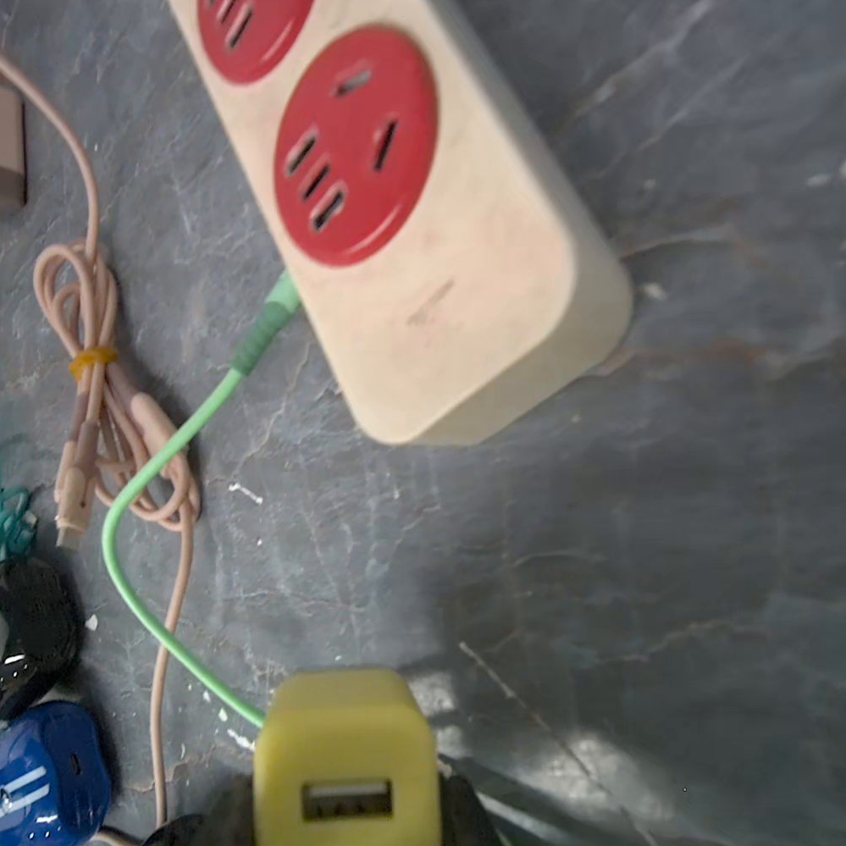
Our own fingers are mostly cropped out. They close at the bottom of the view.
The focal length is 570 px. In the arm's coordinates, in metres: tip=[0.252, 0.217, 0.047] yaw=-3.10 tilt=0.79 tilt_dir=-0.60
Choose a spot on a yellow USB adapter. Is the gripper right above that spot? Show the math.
Yellow USB adapter: pixel (345, 740)
Spot straight below the gripper: (468, 720)
Gap right in the image ≈ 0.011 m, after correcting for the viewing angle (in raw pixels, the point is left of the landing spot)
Gap up in the image ≈ 0.019 m, after correcting for the viewing angle (in raw pixels, the point is below the landing spot)
Image right, in the arm's axes = (cos(yaw), sin(yaw)) = (cos(-3.10), sin(-3.10)) = (-0.999, -0.042)
Image up, in the arm's axes = (-sin(yaw), cos(yaw)) = (0.042, -0.999)
Move = gap right × image right + gap up × image up = 0.011 × (-0.999, -0.042) + 0.019 × (0.042, -0.999) = (-0.010, -0.019) m
Target = tip + move = (0.252, 0.217) + (-0.010, -0.019) = (0.242, 0.198) m
Distance to move = √((-0.010)² + (-0.019)²) = 0.021 m
Lined up (within 0.02 m)? 0.021 ≥ 0.02, so no
